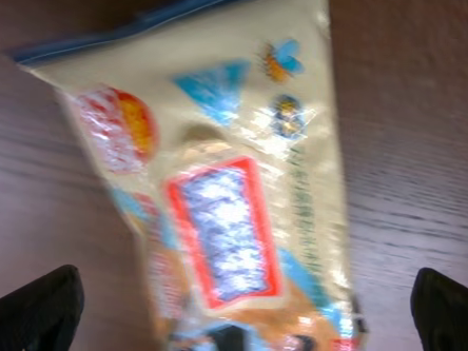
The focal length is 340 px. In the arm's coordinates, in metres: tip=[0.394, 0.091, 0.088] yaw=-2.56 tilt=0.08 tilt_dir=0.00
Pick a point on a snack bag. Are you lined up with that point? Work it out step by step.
Snack bag: pixel (196, 91)
Spot straight below the gripper: (255, 185)
Gap right in the picture ≈ -0.024 m
Gap up in the picture ≈ 0.041 m
Picture right, in the arm's axes = (cos(yaw), sin(yaw)) = (cos(-2.56), sin(-2.56)) = (-0.836, -0.549)
Picture up, in the arm's axes = (-sin(yaw), cos(yaw)) = (0.549, -0.836)
Move = gap right · picture right + gap up · picture up = -0.024 · (-0.836, -0.549) + 0.041 · (0.549, -0.836) = (0.043, -0.021) m
Target = tip + move = (0.394, 0.091) + (0.043, -0.021) = (0.437, 0.070) m
Distance to move = √(0.043² + (-0.021)²) = 0.048 m
Lined up (within 0.02 m)? 0.048 ≥ 0.02, so no
